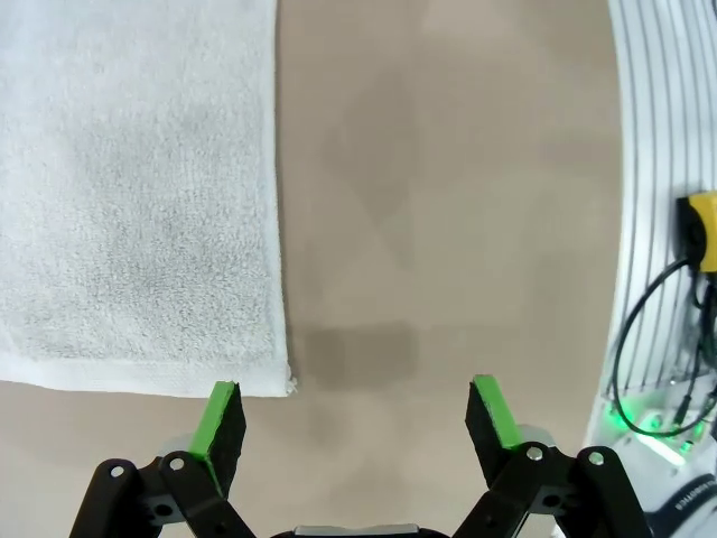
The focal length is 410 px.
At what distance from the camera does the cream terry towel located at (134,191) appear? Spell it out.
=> One hundred sixty millimetres
